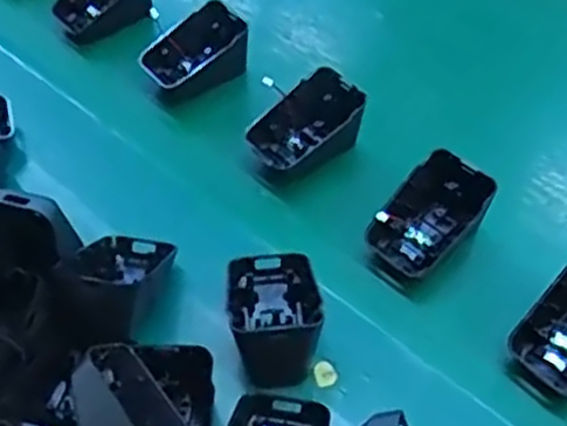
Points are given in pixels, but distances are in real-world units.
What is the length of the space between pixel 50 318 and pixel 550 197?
29.2cm

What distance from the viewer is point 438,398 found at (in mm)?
377

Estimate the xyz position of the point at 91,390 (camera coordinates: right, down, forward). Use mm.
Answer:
(-76, 70, 317)

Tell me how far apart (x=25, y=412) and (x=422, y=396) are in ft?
0.590

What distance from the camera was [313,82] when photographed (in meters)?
0.481

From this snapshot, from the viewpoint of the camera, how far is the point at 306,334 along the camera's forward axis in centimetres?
36.2

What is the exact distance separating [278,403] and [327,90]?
7.78 inches

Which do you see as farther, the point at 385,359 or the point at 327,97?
the point at 327,97

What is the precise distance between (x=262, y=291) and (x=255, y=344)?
2.25 inches

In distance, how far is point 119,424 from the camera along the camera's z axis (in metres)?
0.311

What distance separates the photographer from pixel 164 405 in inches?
13.57

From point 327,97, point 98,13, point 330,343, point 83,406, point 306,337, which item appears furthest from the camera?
point 98,13

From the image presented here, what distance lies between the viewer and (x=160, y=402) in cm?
34.4

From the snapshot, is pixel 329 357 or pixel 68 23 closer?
pixel 329 357

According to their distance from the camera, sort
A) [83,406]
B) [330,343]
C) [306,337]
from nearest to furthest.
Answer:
1. [83,406]
2. [306,337]
3. [330,343]

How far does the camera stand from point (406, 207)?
1.449 feet

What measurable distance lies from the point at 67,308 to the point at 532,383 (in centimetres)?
22.8

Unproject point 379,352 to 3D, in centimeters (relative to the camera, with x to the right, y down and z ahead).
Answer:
(4.8, 7.0, 39.9)

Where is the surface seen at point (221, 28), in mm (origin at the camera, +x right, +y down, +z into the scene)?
(-41, -121, 523)

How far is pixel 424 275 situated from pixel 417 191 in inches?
1.96

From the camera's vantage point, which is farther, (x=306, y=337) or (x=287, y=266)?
(x=287, y=266)

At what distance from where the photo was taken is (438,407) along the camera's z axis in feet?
1.224

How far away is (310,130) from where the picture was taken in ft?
1.615
